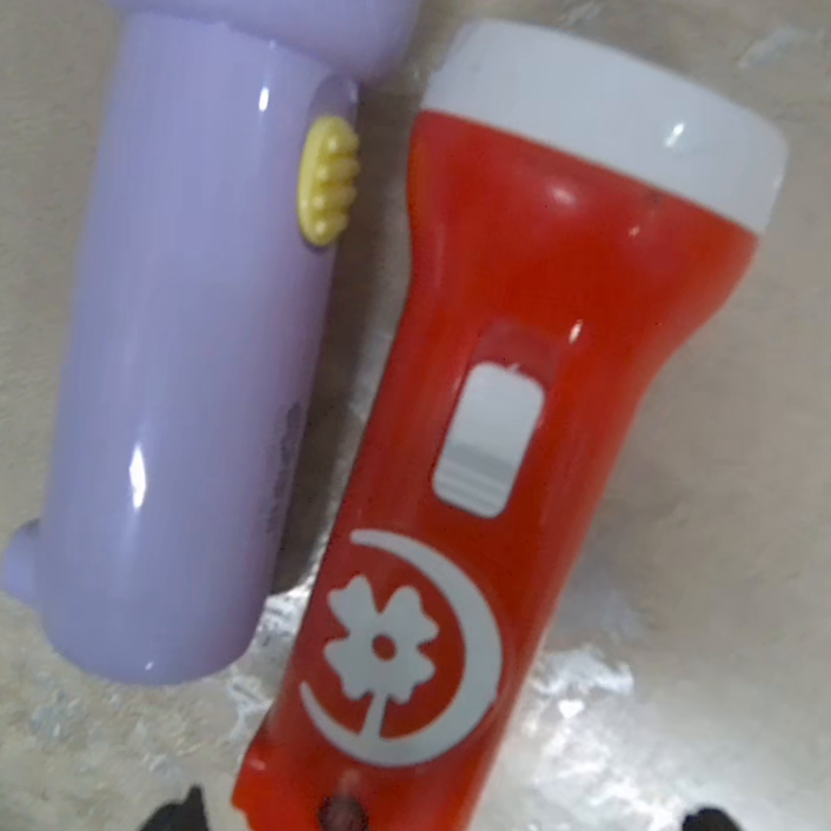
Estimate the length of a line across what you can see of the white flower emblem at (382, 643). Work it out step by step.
Physical size ≈ 1.7 cm
Endpoints: (352, 579), (408, 698)
Apparent size = sqrt((408 - 352)^2 + (698 - 579)^2) = 132 px
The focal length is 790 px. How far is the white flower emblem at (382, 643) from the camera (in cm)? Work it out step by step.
Distance from the camera = focal length * physical size / apparent size = 790 * 1.7 / 132 = 10.2 cm
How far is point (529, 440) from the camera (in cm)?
9.9
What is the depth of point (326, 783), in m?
0.11
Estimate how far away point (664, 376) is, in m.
0.13
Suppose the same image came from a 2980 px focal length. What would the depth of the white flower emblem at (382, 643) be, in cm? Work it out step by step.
Distance from the camera = focal length * physical size / apparent size = 2980 * 1.7 / 132 = 38.4 cm
